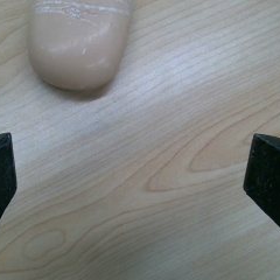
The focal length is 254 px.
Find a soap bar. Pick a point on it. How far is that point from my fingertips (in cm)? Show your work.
Where the fingertips would meet: pixel (125, 156), depth ~ 11.4 cm
Soap bar: pixel (78, 40), depth ~ 13.2 cm
Forward = object depth - fingertip depth = 13.2 - 11.4 = 1.8 cm
Right of the fingertips ~ -2.3 cm
Down from the fingertips ~ -6.0 cm
Distance = sqrt(forward**2 + right**2 + down**2) = sqrt(1.8**2 + (-2.3)**2 + (-6.0)**2) = 6.7 cm
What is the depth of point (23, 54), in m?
0.16
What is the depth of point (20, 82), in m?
0.15
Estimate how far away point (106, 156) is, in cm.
15.0
